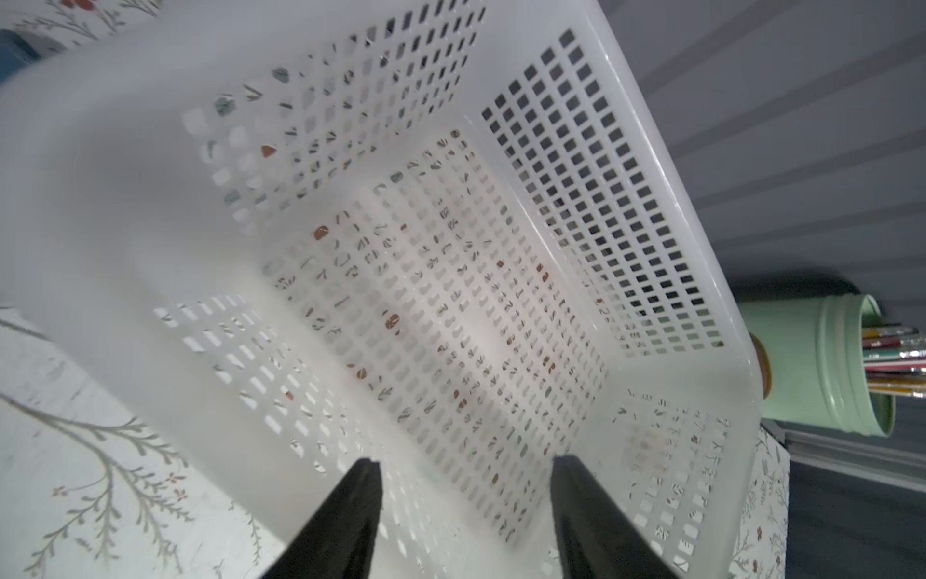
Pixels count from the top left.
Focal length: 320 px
### Look at the basket @ 652,150: is the green pencil cup @ 821,366 to its left or its right in the photo?
Right.

### If the gripper were moved 26 cm forward, would its fingertips stop short of the green pencil cup @ 821,366? Reply YES or NO.
NO.

### If the green pencil cup @ 821,366 were slid to the basket @ 652,150, which way would it move in the image, down or up?
Up.

